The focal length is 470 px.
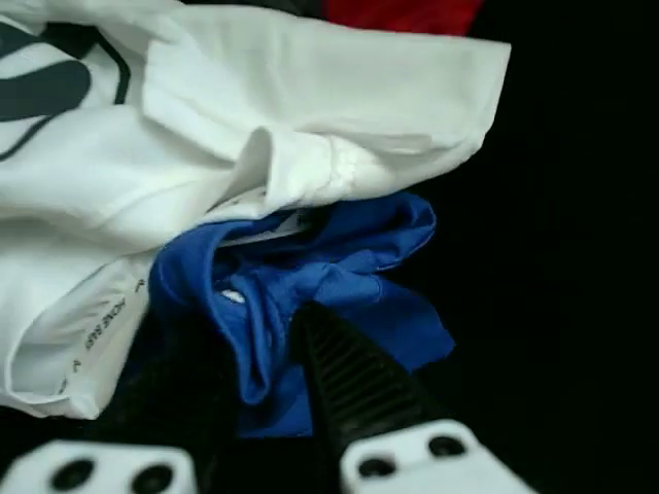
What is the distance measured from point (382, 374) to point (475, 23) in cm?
17.7

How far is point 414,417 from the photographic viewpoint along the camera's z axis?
0.093 meters

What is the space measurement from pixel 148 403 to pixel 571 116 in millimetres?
203

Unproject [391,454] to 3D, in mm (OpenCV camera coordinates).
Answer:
(13, 37, 81)

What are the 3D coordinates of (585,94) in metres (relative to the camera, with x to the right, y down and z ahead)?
(0.116, -0.063, 0.204)

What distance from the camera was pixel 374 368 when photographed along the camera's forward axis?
10.6 cm

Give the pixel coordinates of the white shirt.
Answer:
(309, 93)

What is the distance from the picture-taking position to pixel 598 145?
0.205 meters

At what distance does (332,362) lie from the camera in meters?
0.110

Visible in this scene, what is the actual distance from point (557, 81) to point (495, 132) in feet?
0.105

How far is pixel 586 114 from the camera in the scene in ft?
0.672

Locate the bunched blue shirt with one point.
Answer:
(345, 257)

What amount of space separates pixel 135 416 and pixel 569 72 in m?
0.213

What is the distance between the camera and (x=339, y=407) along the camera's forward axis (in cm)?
9.6

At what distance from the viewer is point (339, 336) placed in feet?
0.390

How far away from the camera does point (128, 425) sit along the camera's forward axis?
0.290 feet
